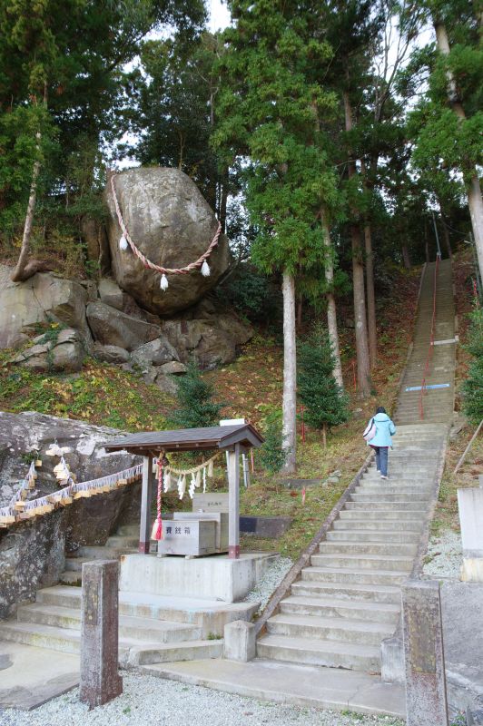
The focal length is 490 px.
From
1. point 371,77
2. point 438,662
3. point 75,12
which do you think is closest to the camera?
point 438,662

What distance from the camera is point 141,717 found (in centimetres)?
425

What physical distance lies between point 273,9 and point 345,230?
12220mm

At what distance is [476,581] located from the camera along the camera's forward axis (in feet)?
19.0

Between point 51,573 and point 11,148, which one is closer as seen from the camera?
point 51,573

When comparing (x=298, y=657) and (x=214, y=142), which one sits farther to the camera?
(x=214, y=142)

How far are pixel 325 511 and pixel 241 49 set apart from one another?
1286cm

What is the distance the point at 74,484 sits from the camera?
820 centimetres

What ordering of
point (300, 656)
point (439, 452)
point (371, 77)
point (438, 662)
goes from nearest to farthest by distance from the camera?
point (438, 662), point (300, 656), point (439, 452), point (371, 77)

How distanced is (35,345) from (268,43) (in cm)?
1096

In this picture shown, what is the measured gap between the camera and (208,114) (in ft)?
71.3

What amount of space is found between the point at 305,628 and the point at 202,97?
22202 millimetres

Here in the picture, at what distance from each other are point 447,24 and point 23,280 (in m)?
14.8

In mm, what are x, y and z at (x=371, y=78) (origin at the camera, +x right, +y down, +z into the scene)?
(4840, -10573, 18031)

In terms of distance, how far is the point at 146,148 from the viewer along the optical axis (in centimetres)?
2106

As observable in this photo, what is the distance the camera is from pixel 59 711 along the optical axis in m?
4.42

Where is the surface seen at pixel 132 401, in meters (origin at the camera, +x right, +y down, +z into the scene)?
(-3.28, 1.16, 14.55)

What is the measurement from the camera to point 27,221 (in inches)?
541

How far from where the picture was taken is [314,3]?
1521 centimetres

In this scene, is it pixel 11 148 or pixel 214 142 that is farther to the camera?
pixel 214 142

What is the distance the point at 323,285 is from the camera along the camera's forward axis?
14.3 m

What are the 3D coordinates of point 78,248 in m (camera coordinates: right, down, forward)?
(-5.67, -3.99, 16.88)

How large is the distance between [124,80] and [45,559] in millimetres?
19782
